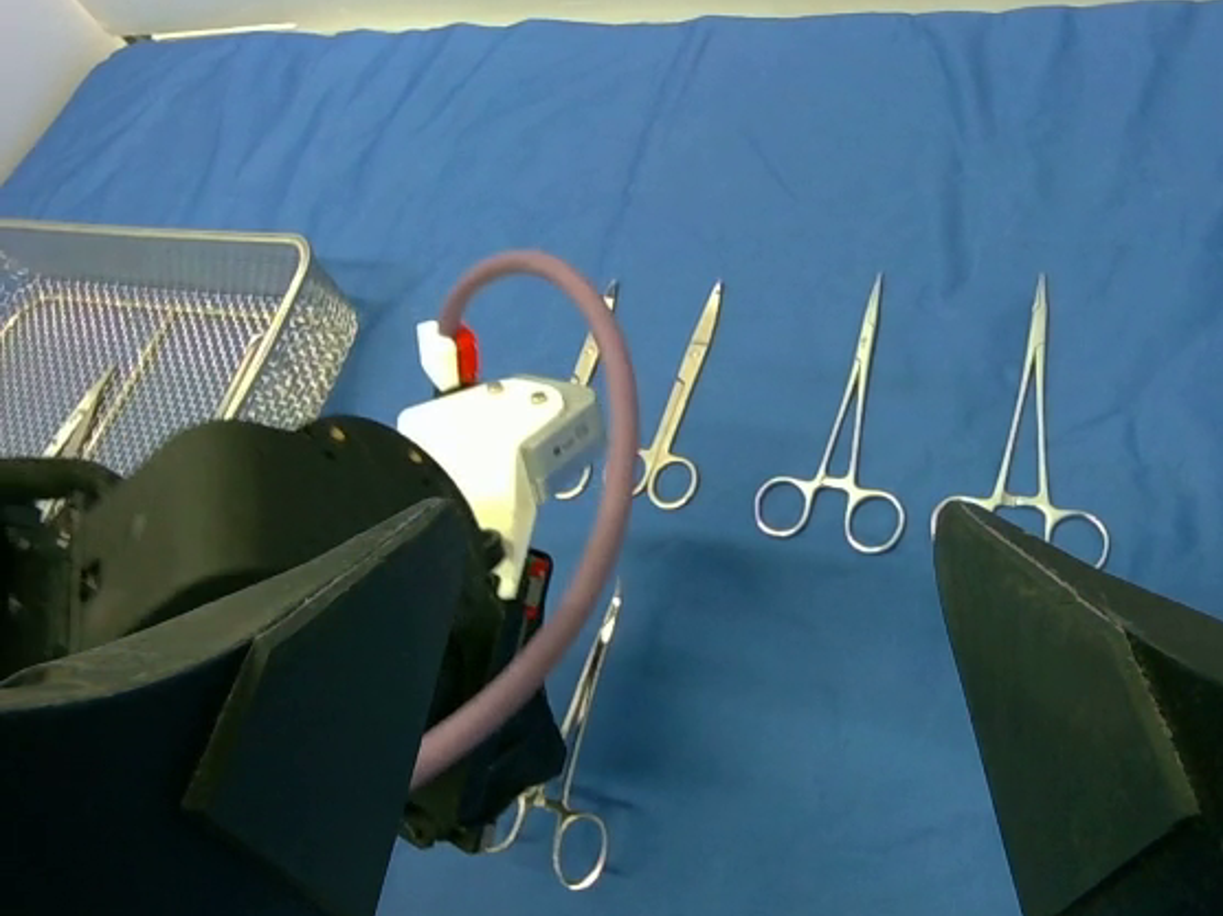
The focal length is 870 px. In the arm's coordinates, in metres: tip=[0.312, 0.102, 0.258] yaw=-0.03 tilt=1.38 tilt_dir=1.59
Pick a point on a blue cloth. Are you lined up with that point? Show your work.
Blue cloth: pixel (1193, 163)
Going straight down, the gripper lands at: (852, 725)
Gap right in the picture ≈ 0.204 m
Gap up in the picture ≈ 0.271 m
Picture right, in the arm's axes = (cos(yaw), sin(yaw)) = (cos(-0.03), sin(-0.03)) = (1.000, -0.030)
Picture up, in the arm's axes = (-sin(yaw), cos(yaw)) = (0.030, 1.000)
Move = gap right × picture right + gap up × picture up = 0.204 × (1.000, -0.030) + 0.271 × (0.030, 1.000) = (0.212, 0.265) m
Target = tip + move = (0.312, 0.102) + (0.212, 0.265) = (0.524, 0.367) m
Length of the move = √(0.212² + 0.265²) = 0.339 m
Lined up (within 0.02 m)? 0.339 ≥ 0.02, so no
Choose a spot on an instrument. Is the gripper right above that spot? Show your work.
Instrument: pixel (842, 482)
Going straight down, the gripper lands at: (852, 725)
Gap right in the picture ≈ 0.005 m
Gap up in the picture ≈ 0.111 m
Picture right, in the arm's axes = (cos(yaw), sin(yaw)) = (cos(-0.03), sin(-0.03)) = (1.000, -0.030)
Picture up, in the arm's axes = (-sin(yaw), cos(yaw)) = (0.030, 1.000)
Move = gap right × picture right + gap up × picture up = 0.005 × (1.000, -0.030) + 0.111 × (0.030, 1.000) = (0.008, 0.111) m
Target = tip + move = (0.312, 0.102) + (0.008, 0.111) = (0.320, 0.213) m
Length of the move = √(0.008² + 0.111²) = 0.111 m
Lined up (within 0.02 m)? 0.111 ≥ 0.02, so no
